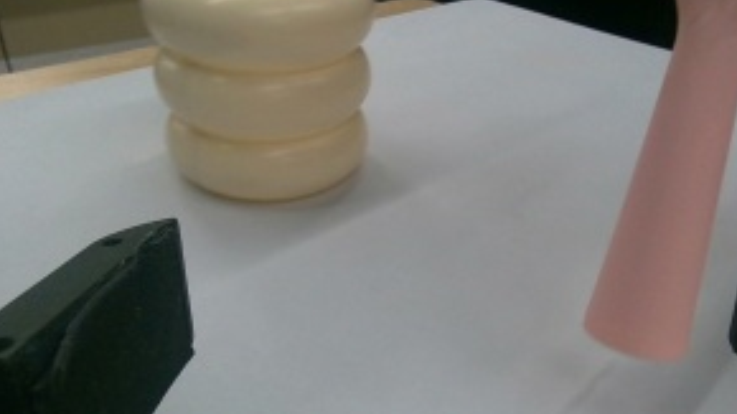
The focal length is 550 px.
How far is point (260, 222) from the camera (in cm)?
25.3
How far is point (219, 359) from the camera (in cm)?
18.8
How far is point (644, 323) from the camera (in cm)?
15.6
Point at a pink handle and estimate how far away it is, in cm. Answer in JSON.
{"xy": [639, 318], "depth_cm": 15.7}
